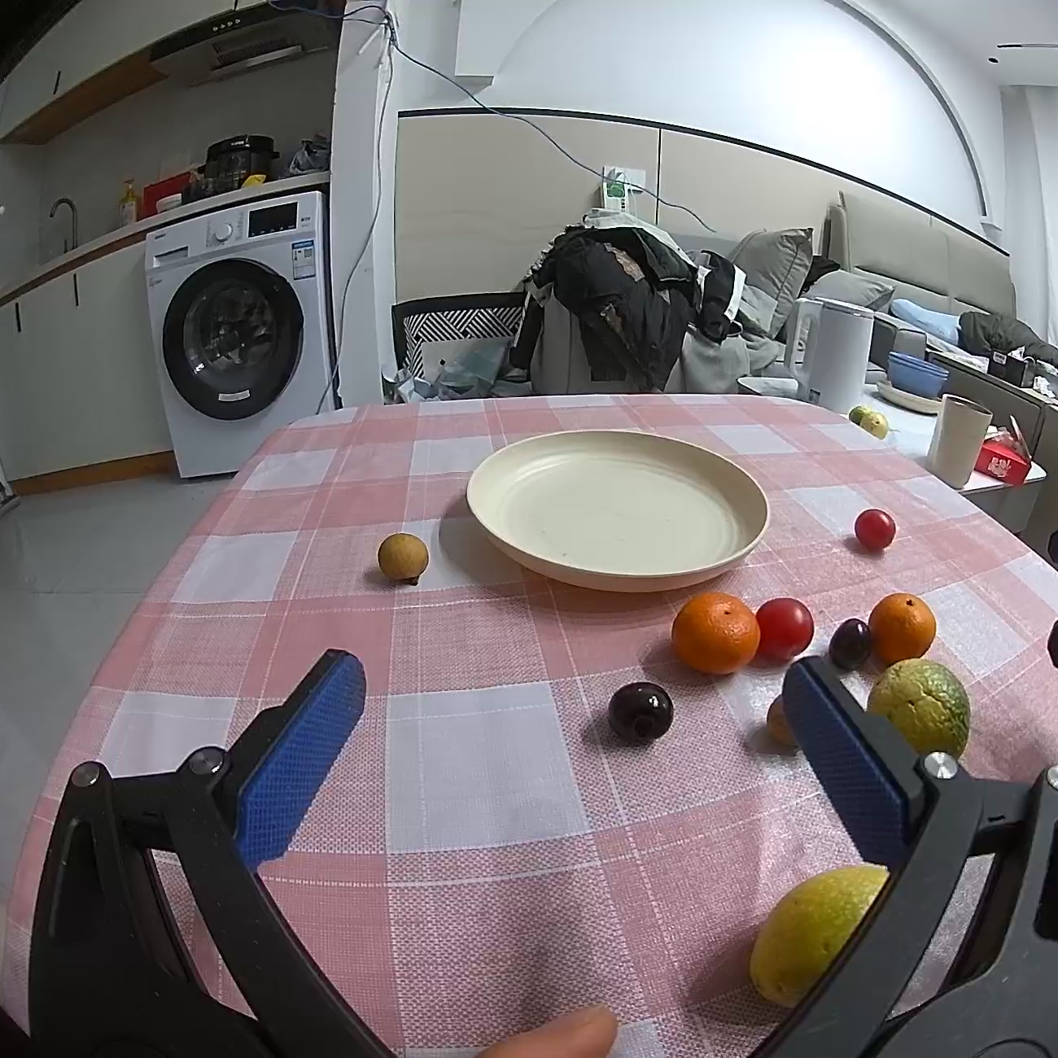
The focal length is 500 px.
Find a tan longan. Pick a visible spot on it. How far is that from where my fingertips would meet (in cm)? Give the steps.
Where the fingertips would meet: pixel (571, 639), depth ~ 13.1 cm
Tan longan: pixel (403, 556), depth ~ 26.1 cm
Forward = object depth - fingertip depth = 26.1 - 13.1 = 13.0 cm
Right of the fingertips ~ -9.1 cm
Down from the fingertips ~ -0.9 cm
Straight-line distance = sqrt(forward**2 + right**2 + down**2) = sqrt(13.0**2 + (-9.1)**2 + (-0.9)**2) = 15.9 cm
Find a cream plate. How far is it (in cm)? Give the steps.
Pixel: (737, 496)
Edge pixels: (469, 511), (768, 511)
Span in pixels = 768 - 469 = 299 px
True span ~ 19.3 cm
Distance = focal length * true span / span in pixels = 500 * 19.3 / 299 = 32.3 cm
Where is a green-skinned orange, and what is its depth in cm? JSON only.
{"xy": [920, 704], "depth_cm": 14.5}
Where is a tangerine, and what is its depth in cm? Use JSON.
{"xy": [715, 631], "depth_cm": 20.5}
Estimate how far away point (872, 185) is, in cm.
178.0
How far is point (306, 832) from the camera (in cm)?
13.5
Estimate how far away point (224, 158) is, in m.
1.07
